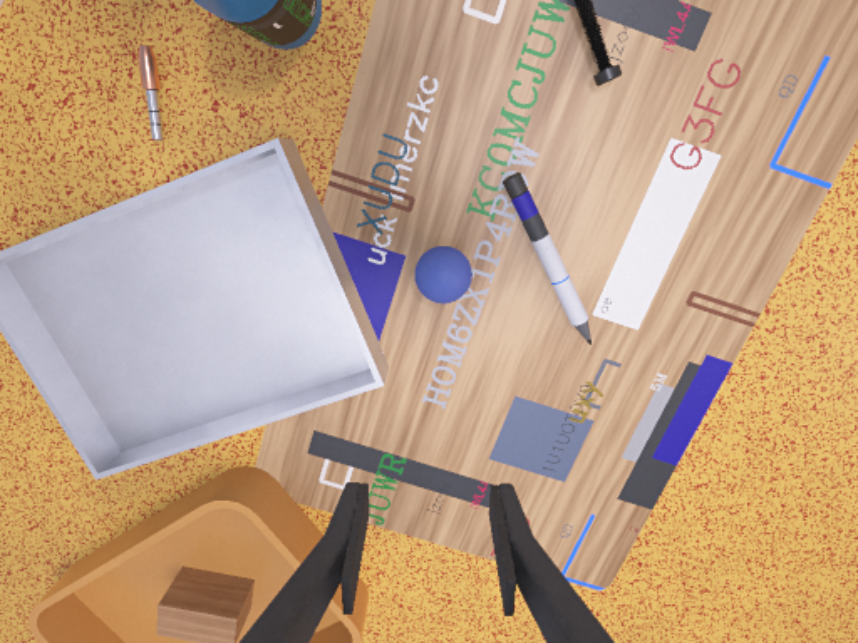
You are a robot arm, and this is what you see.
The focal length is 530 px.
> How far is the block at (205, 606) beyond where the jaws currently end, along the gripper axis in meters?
Looks like 0.207 metres.
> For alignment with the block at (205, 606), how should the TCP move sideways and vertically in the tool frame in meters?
0.175 metres left and 0.256 metres down, then it's aligned.
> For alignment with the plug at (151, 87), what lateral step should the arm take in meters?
From here, 0.171 metres left.
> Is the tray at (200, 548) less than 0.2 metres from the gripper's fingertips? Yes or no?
No.
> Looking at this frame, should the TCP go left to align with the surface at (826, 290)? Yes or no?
No.
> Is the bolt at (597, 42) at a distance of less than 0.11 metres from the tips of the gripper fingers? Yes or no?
No.
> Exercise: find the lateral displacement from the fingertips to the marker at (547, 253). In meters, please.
Maybe 0.075 metres right.
